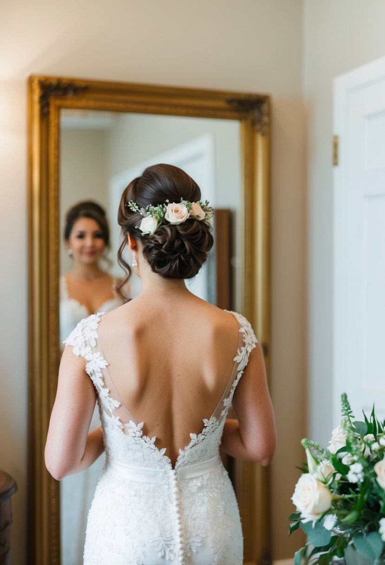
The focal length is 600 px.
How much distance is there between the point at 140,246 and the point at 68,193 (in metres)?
0.97

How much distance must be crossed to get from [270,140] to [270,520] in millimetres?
1778

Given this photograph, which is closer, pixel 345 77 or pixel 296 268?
pixel 345 77

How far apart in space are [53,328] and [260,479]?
117cm

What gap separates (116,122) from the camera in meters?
2.47

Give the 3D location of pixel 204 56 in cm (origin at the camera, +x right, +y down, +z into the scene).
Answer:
(5, -99, 266)

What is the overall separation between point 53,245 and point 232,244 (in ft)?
2.64

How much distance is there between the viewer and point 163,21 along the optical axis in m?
2.59

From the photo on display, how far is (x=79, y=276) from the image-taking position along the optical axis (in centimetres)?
242

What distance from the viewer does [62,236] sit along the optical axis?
94.7 inches

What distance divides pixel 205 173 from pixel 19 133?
0.80 m

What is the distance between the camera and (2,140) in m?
2.35

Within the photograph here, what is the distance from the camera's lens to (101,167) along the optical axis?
2439mm

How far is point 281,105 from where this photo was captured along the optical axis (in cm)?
283

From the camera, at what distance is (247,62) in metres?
2.74

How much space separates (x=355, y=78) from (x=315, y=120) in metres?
0.43

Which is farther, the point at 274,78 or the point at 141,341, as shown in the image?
the point at 274,78

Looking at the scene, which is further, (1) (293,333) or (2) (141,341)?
(1) (293,333)

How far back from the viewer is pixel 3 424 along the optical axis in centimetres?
241

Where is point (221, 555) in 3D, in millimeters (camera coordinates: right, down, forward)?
(77, 719, 1592)

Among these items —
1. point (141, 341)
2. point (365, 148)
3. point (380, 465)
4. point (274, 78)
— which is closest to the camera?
point (380, 465)

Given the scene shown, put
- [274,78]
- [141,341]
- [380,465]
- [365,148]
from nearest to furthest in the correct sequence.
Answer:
[380,465] < [141,341] < [365,148] < [274,78]

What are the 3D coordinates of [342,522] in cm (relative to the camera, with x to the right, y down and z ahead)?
(28, 45, 113)
